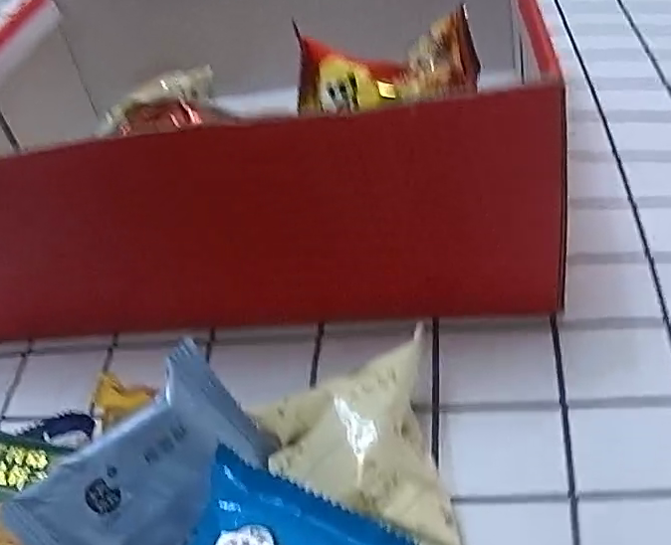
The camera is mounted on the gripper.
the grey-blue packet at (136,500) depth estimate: 8.7 in.
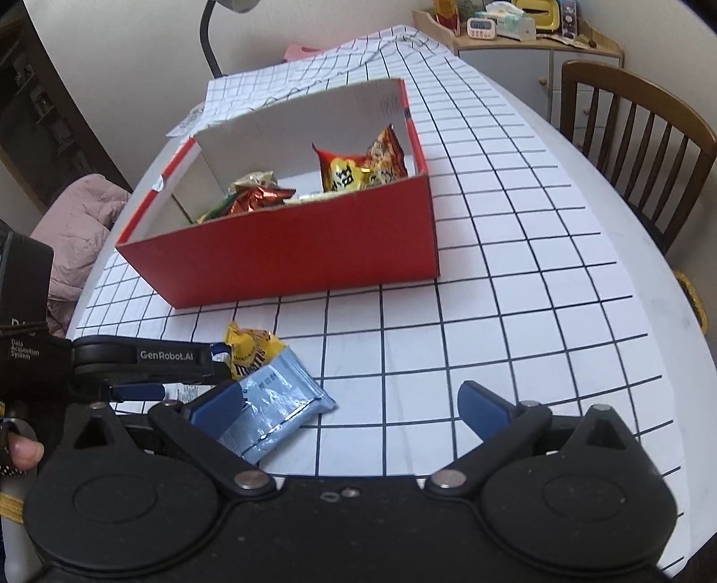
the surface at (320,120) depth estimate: 14.1 in.
